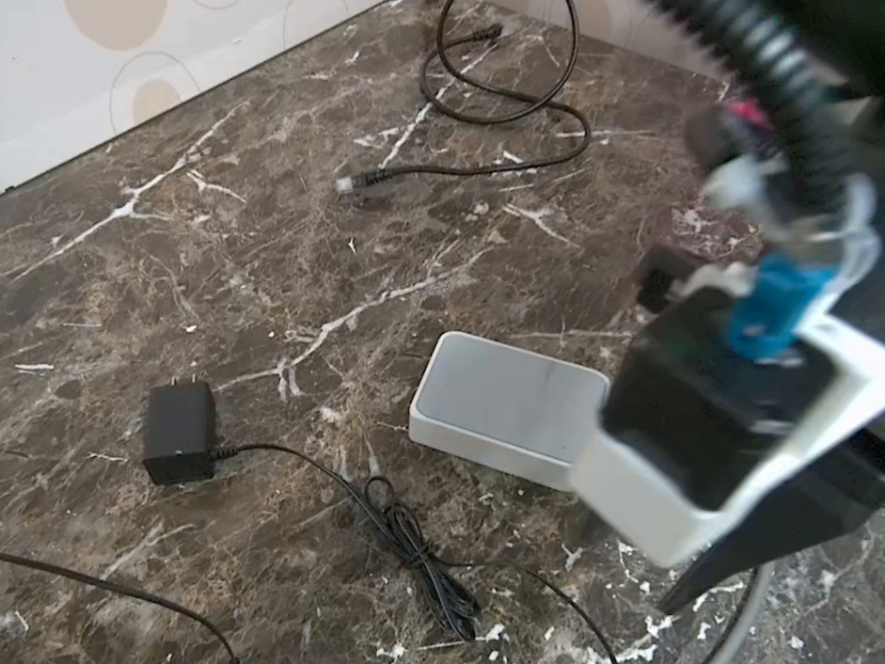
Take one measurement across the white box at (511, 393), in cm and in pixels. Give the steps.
True span ≈ 7.3 cm
Edges: (488, 467), (526, 350)
Span in pixels = sqrt((526 - 488)^2 + (467 - 350)^2) = 123 px
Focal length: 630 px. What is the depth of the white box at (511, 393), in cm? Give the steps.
Depth = focal length * true span / span in pixels = 630 * 7.3 / 123 = 37.4 cm
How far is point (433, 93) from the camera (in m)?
0.61
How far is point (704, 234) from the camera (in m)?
0.47
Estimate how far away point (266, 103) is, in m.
0.61
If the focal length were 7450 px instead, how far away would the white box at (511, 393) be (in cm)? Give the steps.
Depth = focal length * true span / span in pixels = 7450 * 7.3 / 123 = 442.2 cm
